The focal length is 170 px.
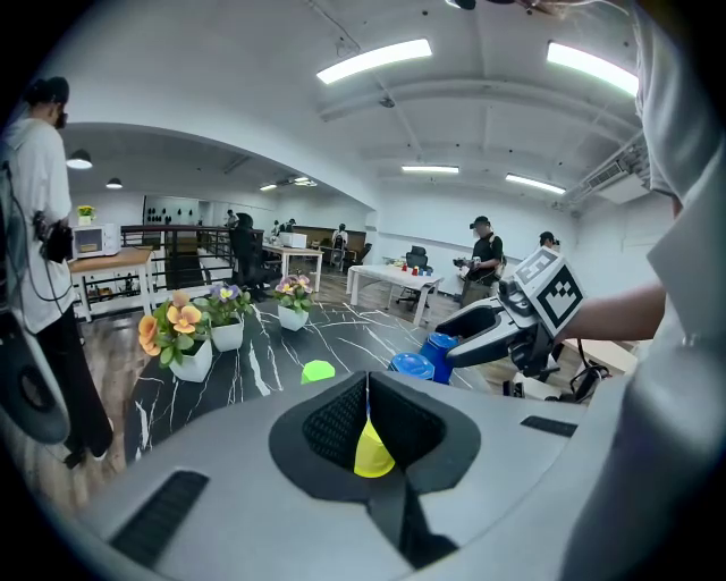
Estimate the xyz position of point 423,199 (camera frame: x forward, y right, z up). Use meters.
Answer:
(4.131, 1.578, 2.397)

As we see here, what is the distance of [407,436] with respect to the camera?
0.068 m

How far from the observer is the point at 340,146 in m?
3.001

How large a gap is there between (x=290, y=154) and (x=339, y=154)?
1.252m

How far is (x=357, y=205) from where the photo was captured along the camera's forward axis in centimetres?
481.6

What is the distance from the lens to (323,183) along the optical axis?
9.993 feet

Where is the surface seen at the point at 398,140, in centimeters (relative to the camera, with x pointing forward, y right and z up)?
(285.6, 71.1, 308.3)

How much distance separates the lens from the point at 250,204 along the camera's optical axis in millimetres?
4437

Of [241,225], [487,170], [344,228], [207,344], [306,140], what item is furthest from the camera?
[344,228]

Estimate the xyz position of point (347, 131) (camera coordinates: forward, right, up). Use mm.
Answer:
(2765, -338, 3233)

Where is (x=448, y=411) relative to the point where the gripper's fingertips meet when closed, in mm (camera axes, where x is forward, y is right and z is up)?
(-54, 25, 5)

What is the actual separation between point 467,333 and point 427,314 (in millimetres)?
2759

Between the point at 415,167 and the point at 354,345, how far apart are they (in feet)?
12.608

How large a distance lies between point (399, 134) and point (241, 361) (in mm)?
4092

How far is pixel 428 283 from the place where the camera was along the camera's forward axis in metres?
1.511

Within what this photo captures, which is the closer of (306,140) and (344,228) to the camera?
(306,140)

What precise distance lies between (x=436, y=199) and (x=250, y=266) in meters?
4.411

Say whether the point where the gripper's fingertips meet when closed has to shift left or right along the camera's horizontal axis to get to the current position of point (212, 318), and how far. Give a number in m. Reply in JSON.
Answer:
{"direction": "left", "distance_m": 0.301}

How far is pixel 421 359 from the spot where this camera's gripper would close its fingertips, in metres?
0.089

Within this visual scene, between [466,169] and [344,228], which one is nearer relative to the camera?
[466,169]

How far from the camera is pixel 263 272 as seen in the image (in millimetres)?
1941

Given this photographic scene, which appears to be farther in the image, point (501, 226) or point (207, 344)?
point (501, 226)

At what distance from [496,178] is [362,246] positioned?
3987mm

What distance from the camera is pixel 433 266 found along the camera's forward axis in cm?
429.9

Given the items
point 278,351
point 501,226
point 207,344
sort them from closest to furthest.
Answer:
point 207,344
point 278,351
point 501,226

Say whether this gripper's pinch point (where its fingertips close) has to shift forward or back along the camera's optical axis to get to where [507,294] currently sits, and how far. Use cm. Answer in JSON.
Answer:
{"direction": "forward", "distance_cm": 8.5}

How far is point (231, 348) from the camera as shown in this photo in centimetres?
32.0
